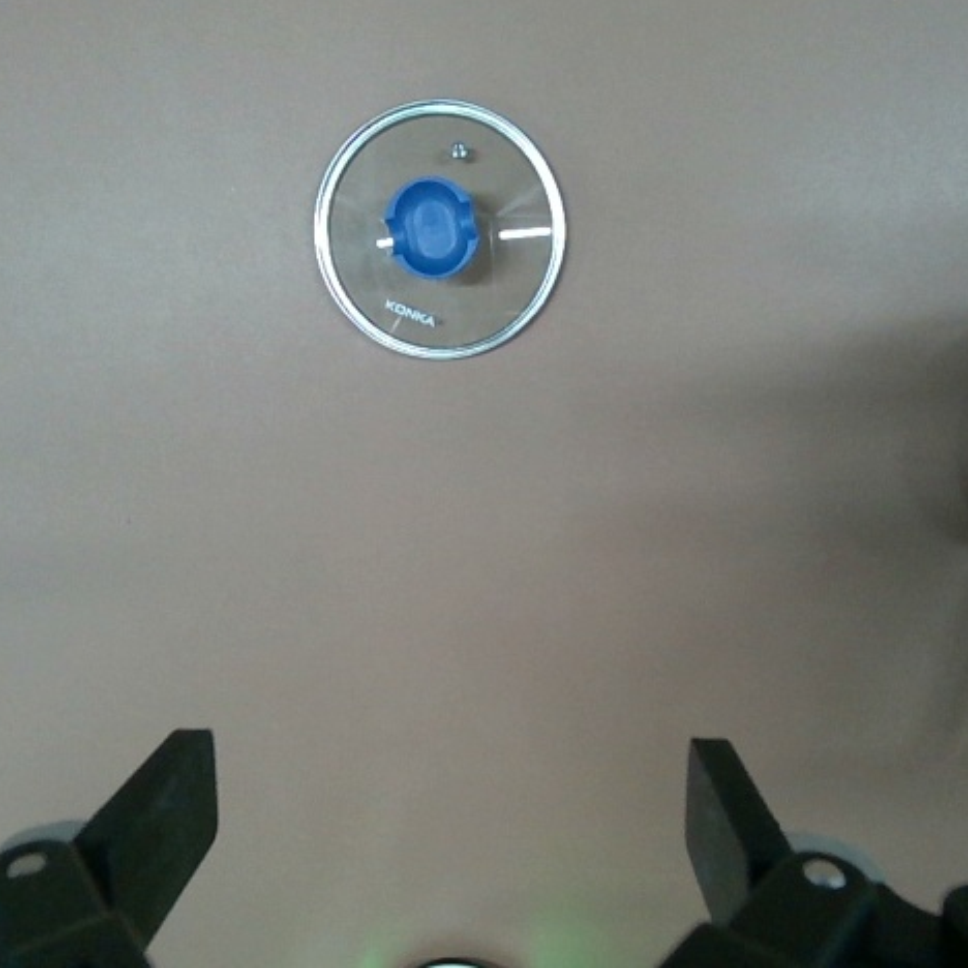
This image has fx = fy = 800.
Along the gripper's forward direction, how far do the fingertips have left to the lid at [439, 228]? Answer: 359 mm
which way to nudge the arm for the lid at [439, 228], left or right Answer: left
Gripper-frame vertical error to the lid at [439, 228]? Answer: up: 190 mm
